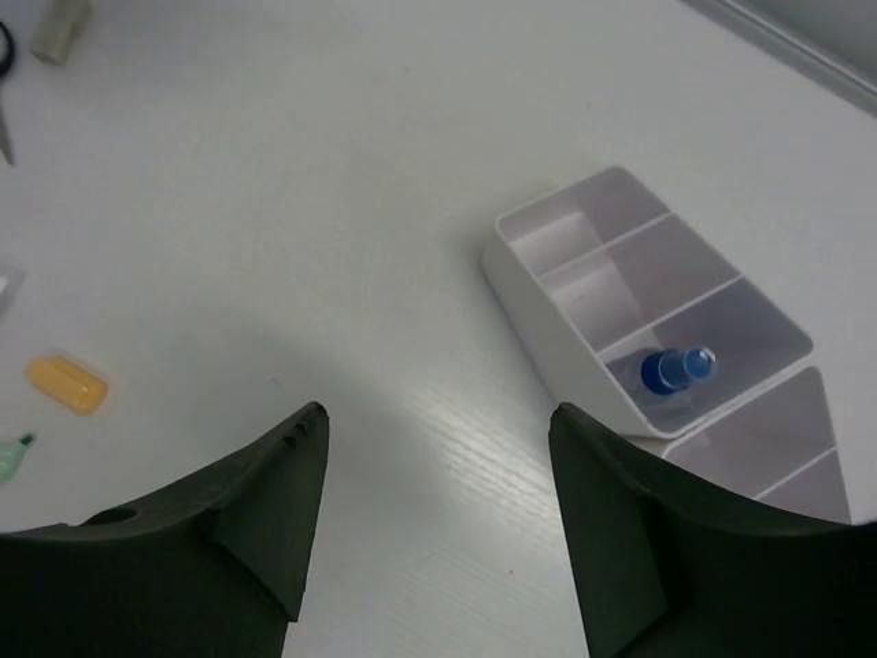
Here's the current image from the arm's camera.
### How far forward along the approach axis does the orange eraser at (66, 383) sit relative to the gripper's fingertips?
Options: 12 cm | 7 cm | 2 cm | 4 cm
12 cm

### Are the gripper fingertips closer than 10 cm to the blue-capped bottle at (678, 370)?
Options: No | Yes
No

### Tell me how much farther the gripper must advance to line up with the grey eraser at (62, 26).
Options: 18 cm | 34 cm
34 cm

### Measure the gap from the fingertips to the white organizer at (658, 302).
Options: 26 cm | 18 cm
26 cm

### How far is the orange eraser at (66, 383) displaced sideways from the gripper fingers?
Options: left by 24 cm | right by 24 cm
left by 24 cm

### Please say whether the grey eraser at (62, 26) lies to the right of the robot's hand.
Options: Yes | No
No

